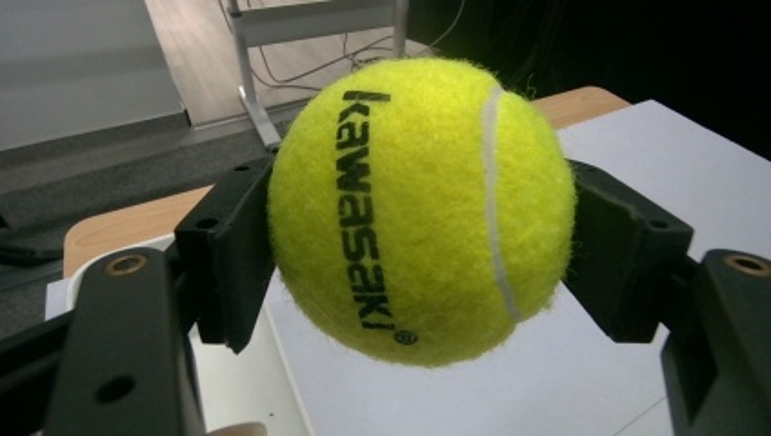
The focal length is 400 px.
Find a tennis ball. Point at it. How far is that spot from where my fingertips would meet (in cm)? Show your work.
Where the fingertips would meet: pixel (402, 201), depth ≈ 10.8 cm
Tennis ball: pixel (420, 195), depth ≈ 7.0 cm
Ahead = object depth − fingertip depth = 7.0 − 10.8 = -3.8 cm
Right of the fingertips ≈ 0.2 cm
Down from the fingertips ≈ 0.1 cm
Straight-line distance = √(ahead² + right² + down²) = √((-3.8)² + 0.2² + 0.1²) = 3.8 cm
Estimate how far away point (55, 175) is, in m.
1.436
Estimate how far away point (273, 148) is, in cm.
152.4
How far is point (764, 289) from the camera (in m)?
0.065
